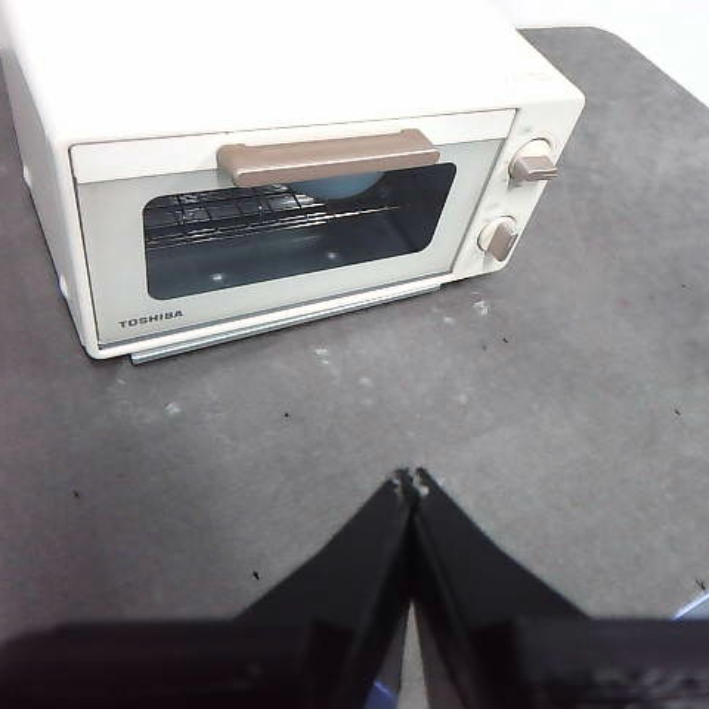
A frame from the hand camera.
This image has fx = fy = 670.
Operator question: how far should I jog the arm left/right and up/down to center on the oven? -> 0.072 m left; 0.039 m up
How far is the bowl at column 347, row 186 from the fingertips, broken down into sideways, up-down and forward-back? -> 0.045 m left; 0.017 m up; 0.380 m forward
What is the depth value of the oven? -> 0.376 m
